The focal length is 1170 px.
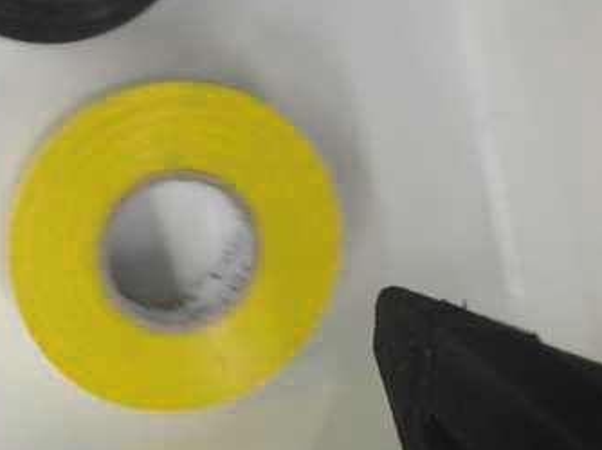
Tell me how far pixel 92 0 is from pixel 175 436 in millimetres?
107

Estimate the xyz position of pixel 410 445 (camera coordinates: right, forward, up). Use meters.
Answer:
(0.013, 0.139, -0.026)

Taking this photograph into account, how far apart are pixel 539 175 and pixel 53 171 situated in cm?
11.5

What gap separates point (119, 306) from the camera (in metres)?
0.25

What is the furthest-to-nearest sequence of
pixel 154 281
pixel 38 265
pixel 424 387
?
pixel 154 281
pixel 38 265
pixel 424 387

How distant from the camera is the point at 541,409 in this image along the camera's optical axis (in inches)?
4.14

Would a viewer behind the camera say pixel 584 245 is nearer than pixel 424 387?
No

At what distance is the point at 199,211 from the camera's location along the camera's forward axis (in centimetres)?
27.2

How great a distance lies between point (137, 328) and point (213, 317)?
18 mm

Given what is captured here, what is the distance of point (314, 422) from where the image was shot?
0.950ft

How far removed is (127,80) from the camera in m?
0.26

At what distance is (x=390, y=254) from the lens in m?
0.29

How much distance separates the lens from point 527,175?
0.935ft

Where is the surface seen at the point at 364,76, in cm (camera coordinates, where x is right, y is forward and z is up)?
(1.5, 27.8, 3.5)

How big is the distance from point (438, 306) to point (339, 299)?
0.465ft

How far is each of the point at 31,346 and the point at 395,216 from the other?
9.2 cm

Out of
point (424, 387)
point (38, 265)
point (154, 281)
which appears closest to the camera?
point (424, 387)

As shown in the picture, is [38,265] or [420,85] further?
[420,85]

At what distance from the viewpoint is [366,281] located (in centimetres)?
28.7

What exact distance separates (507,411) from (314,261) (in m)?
0.16

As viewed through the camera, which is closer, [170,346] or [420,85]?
[170,346]

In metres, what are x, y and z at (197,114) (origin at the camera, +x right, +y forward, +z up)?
(-0.022, 0.249, 0.024)

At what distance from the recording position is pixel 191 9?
0.862ft
